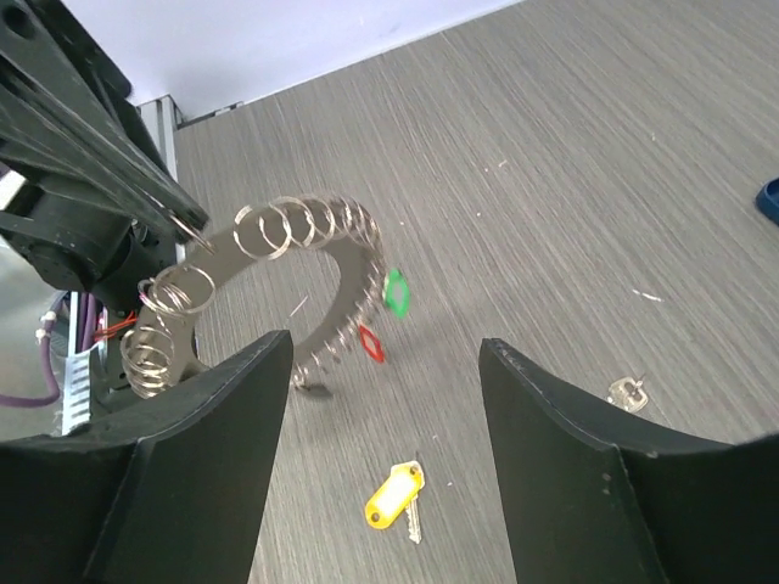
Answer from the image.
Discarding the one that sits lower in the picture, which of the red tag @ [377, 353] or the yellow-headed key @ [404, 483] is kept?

the red tag

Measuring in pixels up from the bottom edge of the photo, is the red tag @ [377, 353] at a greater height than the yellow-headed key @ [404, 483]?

yes

